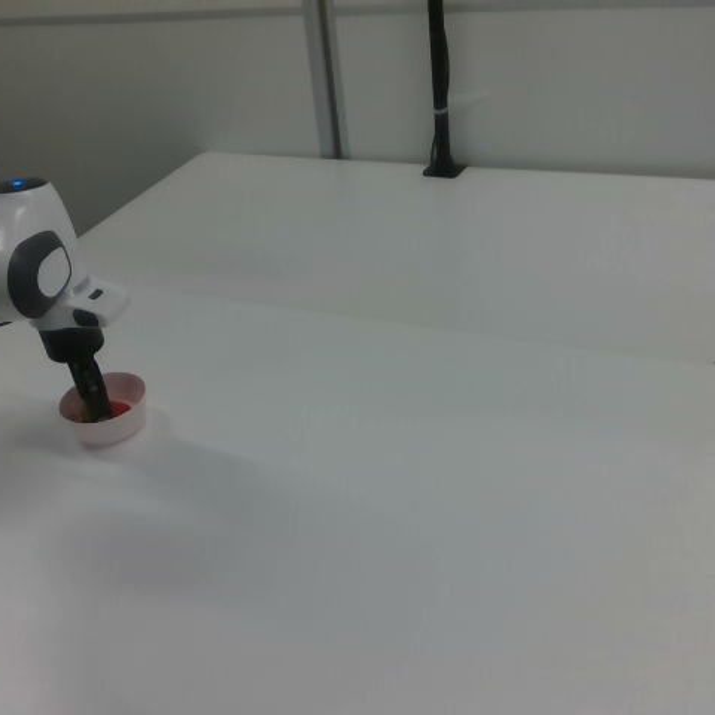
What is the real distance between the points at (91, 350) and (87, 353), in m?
0.007
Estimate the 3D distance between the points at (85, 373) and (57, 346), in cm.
5.1
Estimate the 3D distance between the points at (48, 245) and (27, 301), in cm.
7.2
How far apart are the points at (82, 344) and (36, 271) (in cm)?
17.1
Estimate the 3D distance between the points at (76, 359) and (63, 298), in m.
0.09
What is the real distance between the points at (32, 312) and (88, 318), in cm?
9.7
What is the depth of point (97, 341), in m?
1.16
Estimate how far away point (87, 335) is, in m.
1.15
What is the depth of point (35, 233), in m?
1.02
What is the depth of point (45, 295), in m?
1.01
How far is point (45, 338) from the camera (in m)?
1.14
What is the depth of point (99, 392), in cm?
115.5
